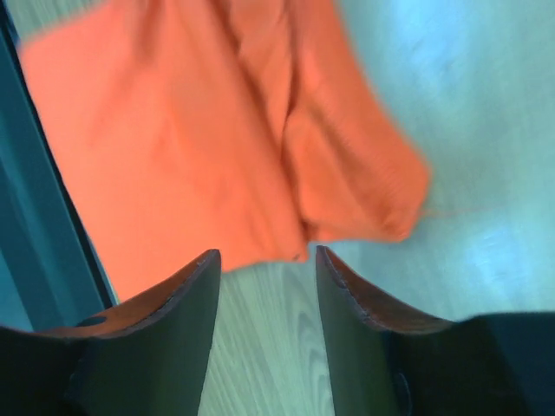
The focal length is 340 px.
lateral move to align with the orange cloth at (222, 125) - 30 millimetres to the left
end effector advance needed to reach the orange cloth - 96 millimetres
